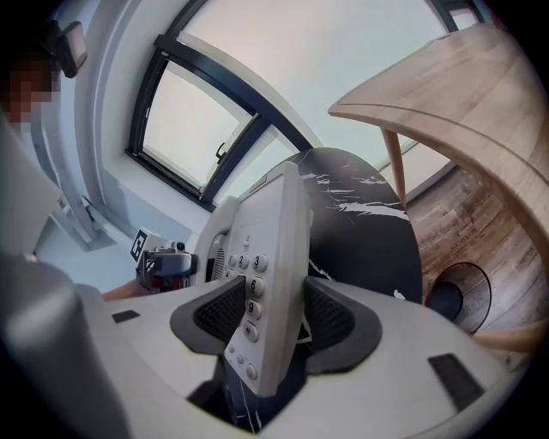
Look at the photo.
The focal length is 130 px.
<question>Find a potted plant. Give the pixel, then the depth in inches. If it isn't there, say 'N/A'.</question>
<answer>N/A</answer>
